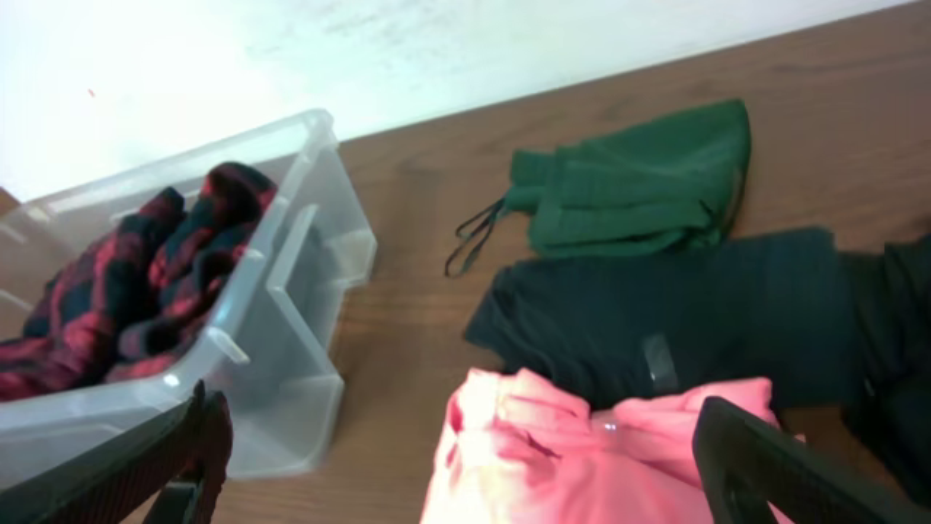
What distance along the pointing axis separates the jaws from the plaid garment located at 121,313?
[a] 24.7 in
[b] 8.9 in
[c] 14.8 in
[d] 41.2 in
[b]
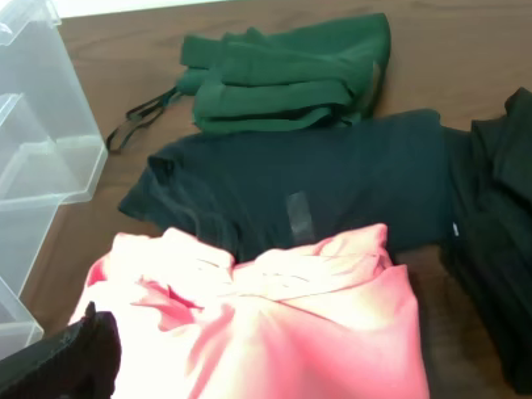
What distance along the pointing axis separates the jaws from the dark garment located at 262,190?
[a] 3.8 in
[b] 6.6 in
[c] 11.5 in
[b]
